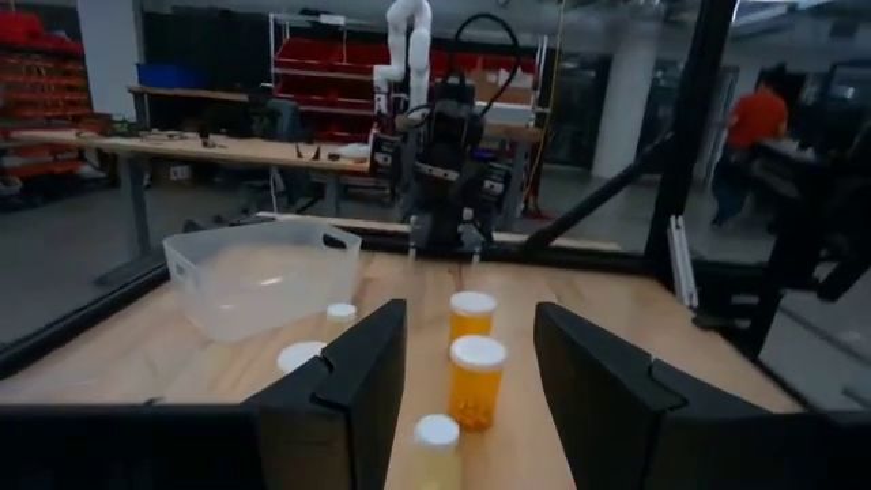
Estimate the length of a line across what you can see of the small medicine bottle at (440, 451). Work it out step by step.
Real size ≈ 2.5 cm
Endpoints: (415, 451), (456, 451)
Apparent size = 456 - 415 = 41 px
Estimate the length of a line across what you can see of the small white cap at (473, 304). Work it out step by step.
Real size ≈ 4.5 cm
Endpoints: (451, 304), (496, 304)
Apparent size = 496 - 451 = 45 px
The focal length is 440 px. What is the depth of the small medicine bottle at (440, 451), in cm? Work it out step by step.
Distance = focal length * real size / apparent size = 440 * 2.5 / 41 = 26.8 cm
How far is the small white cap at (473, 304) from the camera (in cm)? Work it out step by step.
Distance = focal length * real size / apparent size = 440 * 4.5 / 45 = 44.0 cm
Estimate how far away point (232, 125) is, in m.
2.962
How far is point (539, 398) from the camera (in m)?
0.406
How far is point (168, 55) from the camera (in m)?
3.772
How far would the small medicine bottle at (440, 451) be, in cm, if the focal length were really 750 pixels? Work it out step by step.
Distance = focal length * real size / apparent size = 750 * 2.5 / 41 = 45.7 cm
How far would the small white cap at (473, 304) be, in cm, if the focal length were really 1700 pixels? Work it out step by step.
Distance = focal length * real size / apparent size = 1700 * 4.5 / 45 = 170.0 cm
